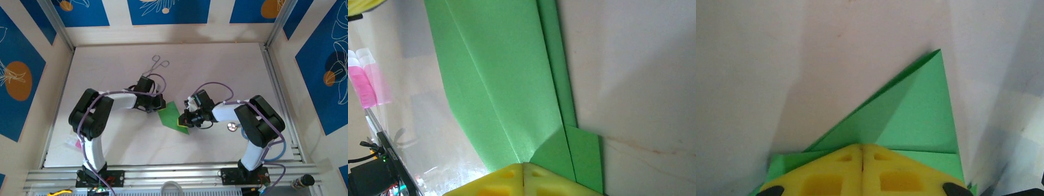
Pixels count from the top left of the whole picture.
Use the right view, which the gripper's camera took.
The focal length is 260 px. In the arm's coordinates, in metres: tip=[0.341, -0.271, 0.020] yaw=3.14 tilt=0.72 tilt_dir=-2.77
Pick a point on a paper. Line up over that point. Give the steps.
Paper: at (917, 115)
Spot straight below the gripper: (859, 155)
Offset right in the image ≈ 0.030 m
Offset up in the image ≈ 0.008 m
Image right, in the arm's axes = (cos(yaw), sin(yaw)) = (cos(3.14), sin(3.14)) = (-1.000, 0.002)
Image up, in the arm's axes = (-sin(yaw), cos(yaw)) = (-0.002, -1.000)
Move = offset right × image right + offset up × image up = 0.030 × (-1.000, 0.002) + 0.008 × (-0.002, -1.000) = (-0.030, -0.008) m
New position = tip + move = (0.341, -0.271) + (-0.030, -0.008) = (0.311, -0.279) m
Distance to move = √((-0.030)² + (-0.008)²) = 0.031 m
Lined up before the move (within 0.02 m)? 0.031 ≥ 0.02, so no
